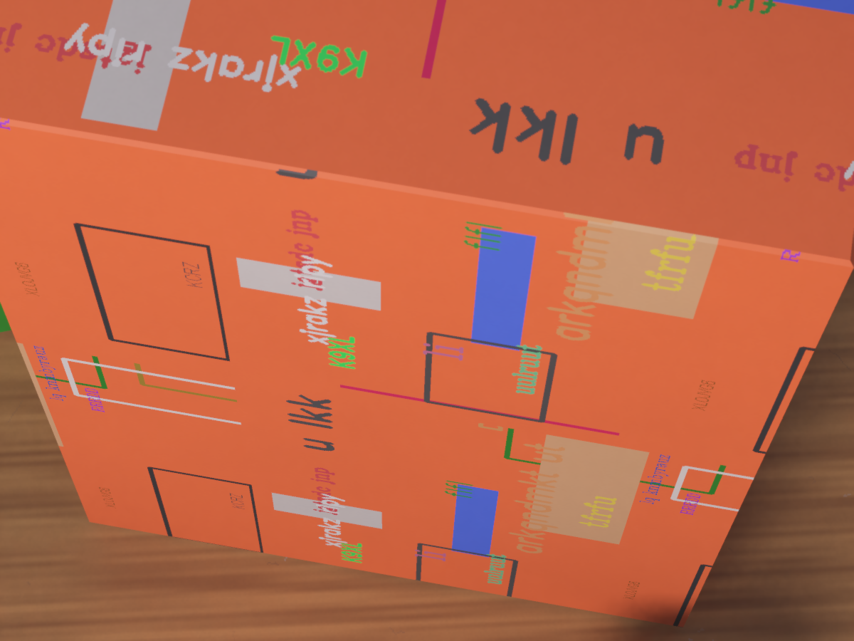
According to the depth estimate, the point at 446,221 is 0.365 m from the camera.
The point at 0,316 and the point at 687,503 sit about 0.202 m from each other.
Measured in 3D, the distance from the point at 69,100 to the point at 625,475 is 0.158 m.
